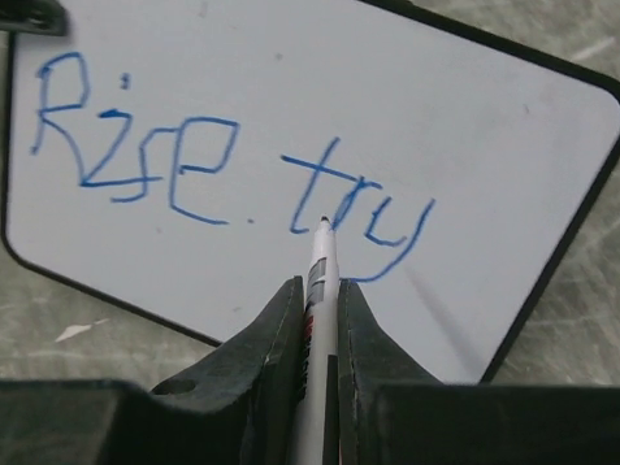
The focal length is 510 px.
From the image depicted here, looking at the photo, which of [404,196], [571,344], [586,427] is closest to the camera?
[586,427]

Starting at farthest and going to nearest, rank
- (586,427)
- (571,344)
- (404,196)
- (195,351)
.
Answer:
(195,351) → (571,344) → (404,196) → (586,427)

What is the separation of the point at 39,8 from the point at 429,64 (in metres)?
0.185

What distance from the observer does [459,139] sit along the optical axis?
23.1cm

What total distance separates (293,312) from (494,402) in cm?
9.0

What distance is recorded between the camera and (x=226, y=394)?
0.074 metres

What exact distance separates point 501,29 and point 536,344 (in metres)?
0.221

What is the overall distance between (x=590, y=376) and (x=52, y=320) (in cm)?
34.8

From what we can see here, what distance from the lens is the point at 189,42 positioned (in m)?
0.240

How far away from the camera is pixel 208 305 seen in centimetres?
28.9

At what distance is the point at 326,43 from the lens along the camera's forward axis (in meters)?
0.229

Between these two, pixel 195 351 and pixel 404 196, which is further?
pixel 195 351

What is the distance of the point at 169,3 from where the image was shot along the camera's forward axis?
0.235m

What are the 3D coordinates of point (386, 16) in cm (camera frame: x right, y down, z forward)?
(3.3, -9.4, 21.9)

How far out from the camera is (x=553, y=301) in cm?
30.3

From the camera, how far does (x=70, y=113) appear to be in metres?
0.264

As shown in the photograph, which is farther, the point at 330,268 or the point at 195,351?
the point at 195,351

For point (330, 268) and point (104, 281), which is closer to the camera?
point (330, 268)

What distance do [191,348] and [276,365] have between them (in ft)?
0.853

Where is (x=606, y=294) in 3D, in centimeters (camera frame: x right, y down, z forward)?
(18.0, 3.8, 29.9)

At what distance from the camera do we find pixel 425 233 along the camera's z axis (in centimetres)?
25.1

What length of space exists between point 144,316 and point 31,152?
0.351 feet

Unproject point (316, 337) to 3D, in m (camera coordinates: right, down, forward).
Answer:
(0.002, 0.025, 0.121)
